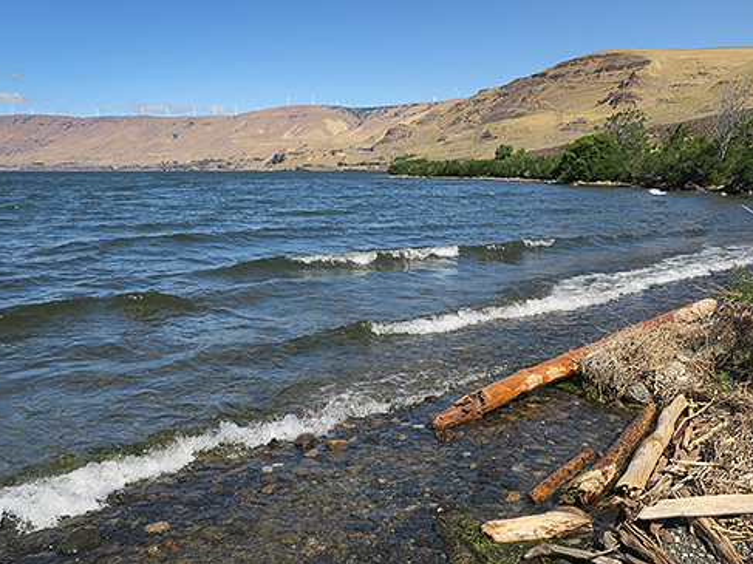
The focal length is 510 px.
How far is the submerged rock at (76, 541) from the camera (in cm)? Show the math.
Edge pixels: (57, 546), (100, 535)
Actual size: about 38.9 cm
Apparent size = sqrt((100 - 57)^2 + (546 - 535)^2) = 44 px
Depth = focal length * actual size / apparent size = 510 * 38.9 / 44 = 450.9 cm
